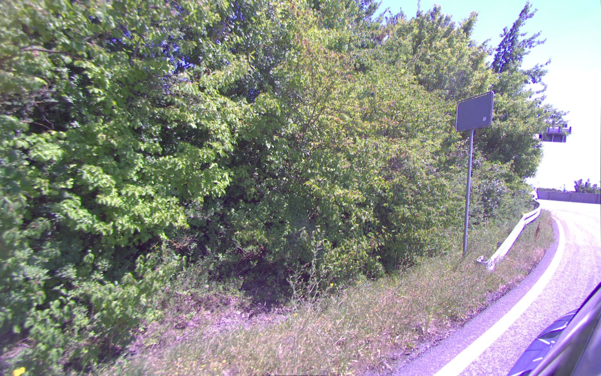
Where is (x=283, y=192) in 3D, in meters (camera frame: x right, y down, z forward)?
(-0.21, 0.13, 5.07)

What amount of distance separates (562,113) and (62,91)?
18.3 m

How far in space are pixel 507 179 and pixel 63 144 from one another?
1368 centimetres

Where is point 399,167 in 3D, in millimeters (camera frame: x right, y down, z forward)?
(1844, -284, 5544)

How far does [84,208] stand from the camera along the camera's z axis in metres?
3.07

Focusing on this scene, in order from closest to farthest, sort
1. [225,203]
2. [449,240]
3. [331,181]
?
[331,181] → [225,203] → [449,240]

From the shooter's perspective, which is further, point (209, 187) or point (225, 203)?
point (225, 203)

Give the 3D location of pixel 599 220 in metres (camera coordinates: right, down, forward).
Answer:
(14.65, 1.67, 15.02)

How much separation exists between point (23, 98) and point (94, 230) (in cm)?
210

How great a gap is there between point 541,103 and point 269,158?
1495 cm

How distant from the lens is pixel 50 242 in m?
3.64

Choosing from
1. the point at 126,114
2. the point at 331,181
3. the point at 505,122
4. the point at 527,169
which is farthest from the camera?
the point at 527,169

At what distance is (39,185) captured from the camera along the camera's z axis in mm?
3003

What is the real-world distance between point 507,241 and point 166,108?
22.9ft

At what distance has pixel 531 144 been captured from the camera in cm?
1307

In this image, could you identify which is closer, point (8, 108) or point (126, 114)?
point (126, 114)

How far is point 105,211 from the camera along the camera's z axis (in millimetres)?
3450

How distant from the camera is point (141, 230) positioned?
3.80 m

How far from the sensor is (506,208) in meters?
10.8

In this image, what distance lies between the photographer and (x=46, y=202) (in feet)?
11.0

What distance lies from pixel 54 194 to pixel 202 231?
2600mm

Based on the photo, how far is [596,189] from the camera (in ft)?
140

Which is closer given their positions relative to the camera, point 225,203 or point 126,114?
point 126,114
